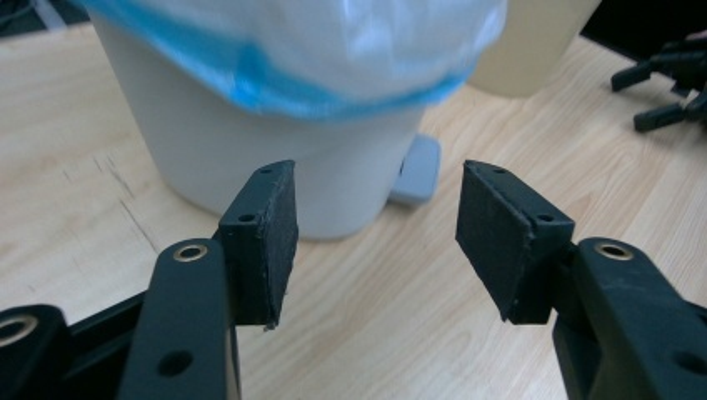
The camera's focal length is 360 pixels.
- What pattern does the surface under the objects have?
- Light wood grain
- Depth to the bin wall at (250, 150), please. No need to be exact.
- About 7 in
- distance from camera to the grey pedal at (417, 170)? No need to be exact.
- About 11 in
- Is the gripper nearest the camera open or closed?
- The gripper is open, with a wide gap between its two fingers.
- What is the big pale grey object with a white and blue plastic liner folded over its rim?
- It looks like a trash bin with a bag in it.
